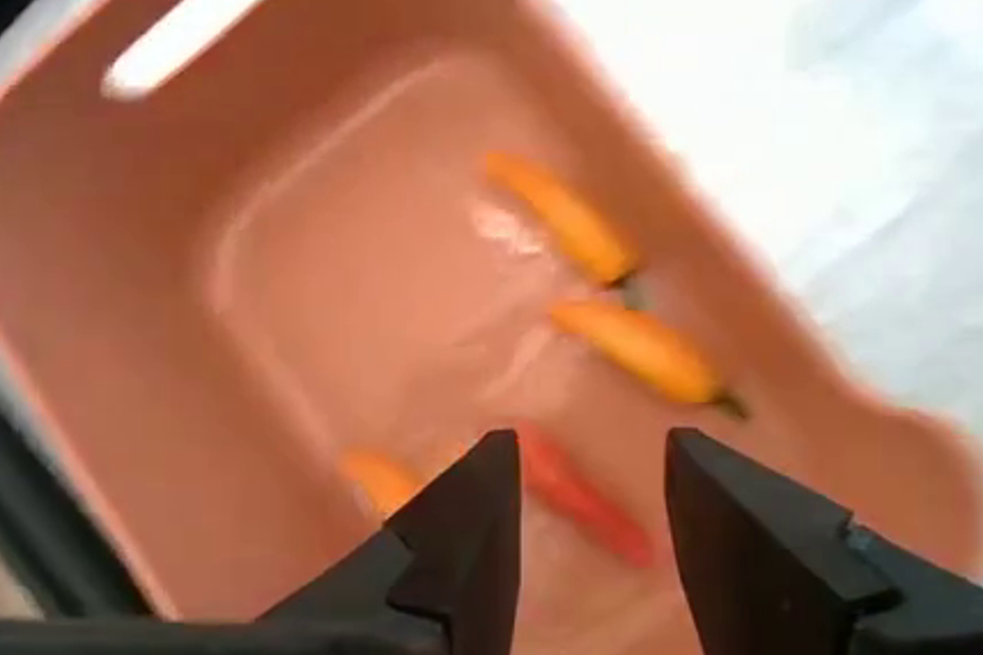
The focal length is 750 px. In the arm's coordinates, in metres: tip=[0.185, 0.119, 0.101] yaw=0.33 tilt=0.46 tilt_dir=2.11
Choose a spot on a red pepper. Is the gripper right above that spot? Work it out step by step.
Red pepper: at (556, 486)
Where the gripper would land: (593, 450)
Offset right in the image ≈ -0.011 m
Offset up in the image ≈ -0.010 m
Image right, in the arm's axes = (cos(yaw), sin(yaw)) = (cos(0.33), sin(0.33)) = (0.946, 0.324)
Image up, in the arm's axes = (-sin(yaw), cos(yaw)) = (-0.324, 0.946)
Move = offset right × image right + offset up × image up = -0.011 × (0.946, 0.324) + (-0.010) × (-0.324, 0.946) = (-0.007, -0.013) m
Target = tip + move = (0.185, 0.119) + (-0.007, -0.013) = (0.178, 0.106) m
Length of the move = √((-0.007)² + (-0.013)²) = 0.015 m
Lined up (within 0.02 m)? 0.015 < 0.02, so yes
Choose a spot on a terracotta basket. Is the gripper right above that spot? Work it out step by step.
Terracotta basket: at (256, 276)
Where the gripper would land: (593, 450)
Offset right in the image ≈ -0.105 m
Offset up in the image ≈ 0.053 m
Image right, in the arm's axes = (cos(yaw), sin(yaw)) = (cos(0.33), sin(0.33)) = (0.946, 0.324)
Image up, in the arm's axes = (-sin(yaw), cos(yaw)) = (-0.324, 0.946)
Move = offset right × image right + offset up × image up = -0.105 × (0.946, 0.324) + 0.053 × (-0.324, 0.946) = (-0.117, 0.016) m
Target = tip + move = (0.185, 0.119) + (-0.117, 0.016) = (0.068, 0.135) m
Length of the move = √((-0.117)² + 0.016²) = 0.118 m
Lined up (within 0.02 m)? 0.118 ≥ 0.02, so no
